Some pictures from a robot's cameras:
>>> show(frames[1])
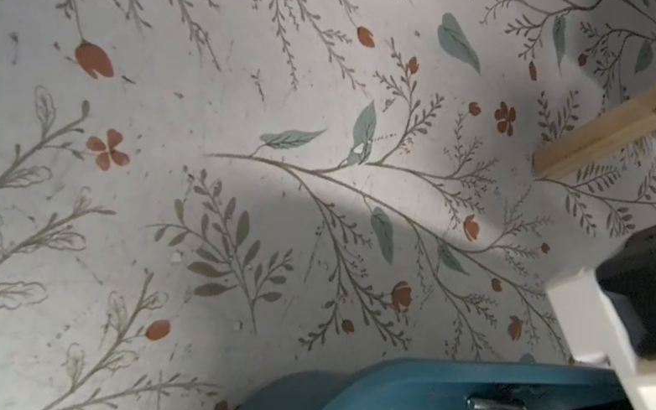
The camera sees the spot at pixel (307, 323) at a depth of 0.216 m.
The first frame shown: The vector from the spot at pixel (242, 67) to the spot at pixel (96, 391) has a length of 0.114 m.
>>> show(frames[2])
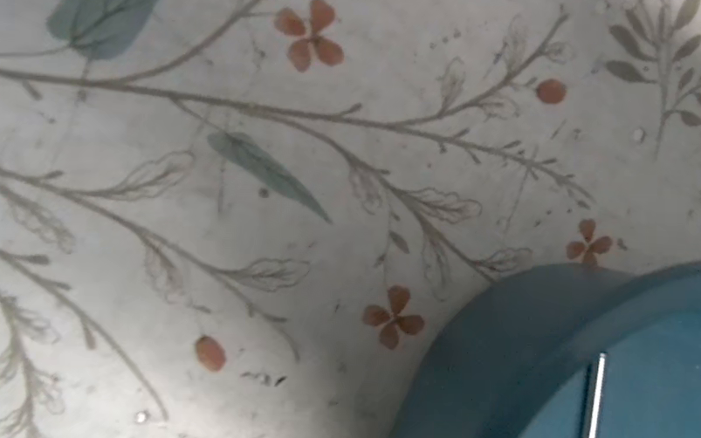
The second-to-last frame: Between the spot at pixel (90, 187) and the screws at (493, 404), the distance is 0.192 m.
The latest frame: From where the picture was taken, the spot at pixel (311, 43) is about 0.134 m away.
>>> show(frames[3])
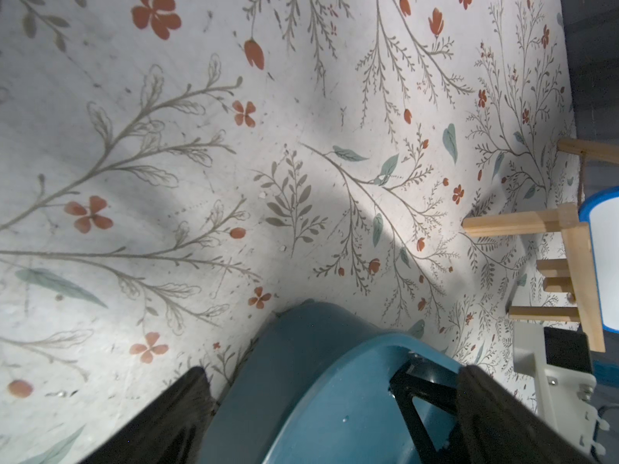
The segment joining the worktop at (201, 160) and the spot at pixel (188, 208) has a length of 0.022 m.
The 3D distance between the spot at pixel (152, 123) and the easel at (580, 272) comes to 0.301 m.
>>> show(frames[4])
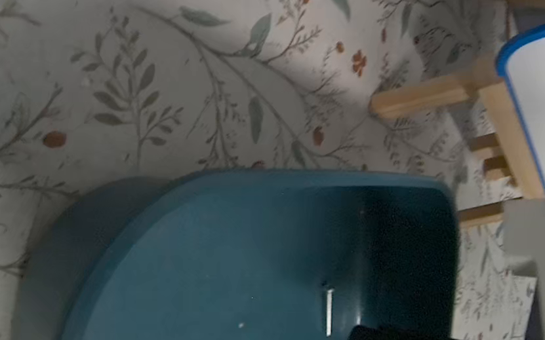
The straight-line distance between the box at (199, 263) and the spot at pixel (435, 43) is 0.274 m.
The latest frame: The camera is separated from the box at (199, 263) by 0.215 m.
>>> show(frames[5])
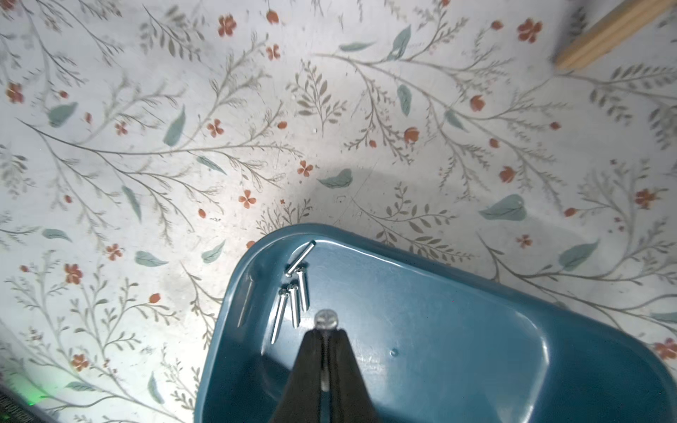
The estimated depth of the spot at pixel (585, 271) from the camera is 0.180 m.
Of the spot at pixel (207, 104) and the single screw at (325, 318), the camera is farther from the spot at pixel (207, 104).
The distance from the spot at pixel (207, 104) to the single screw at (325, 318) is 0.189 m.
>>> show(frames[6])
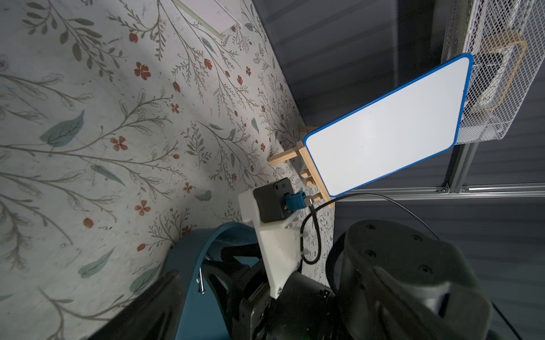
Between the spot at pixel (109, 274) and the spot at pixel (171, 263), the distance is 0.048 m.
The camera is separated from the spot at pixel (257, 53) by 0.409 m.
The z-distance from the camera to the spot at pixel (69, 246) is 0.146 m.
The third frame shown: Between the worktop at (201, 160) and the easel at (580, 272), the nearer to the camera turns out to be the worktop.
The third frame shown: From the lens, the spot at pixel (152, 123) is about 0.115 m away.
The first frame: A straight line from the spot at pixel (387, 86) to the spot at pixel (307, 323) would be 0.103 m long.
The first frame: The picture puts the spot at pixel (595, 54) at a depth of 0.344 m.
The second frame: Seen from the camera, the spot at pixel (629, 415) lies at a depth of 0.151 m.
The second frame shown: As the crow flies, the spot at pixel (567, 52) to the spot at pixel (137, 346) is 0.118 m.
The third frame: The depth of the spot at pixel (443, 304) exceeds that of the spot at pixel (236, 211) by 0.114 m.
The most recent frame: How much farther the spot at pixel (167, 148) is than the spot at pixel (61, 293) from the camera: 0.080 m.
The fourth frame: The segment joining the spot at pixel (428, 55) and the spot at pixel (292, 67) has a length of 0.172 m.
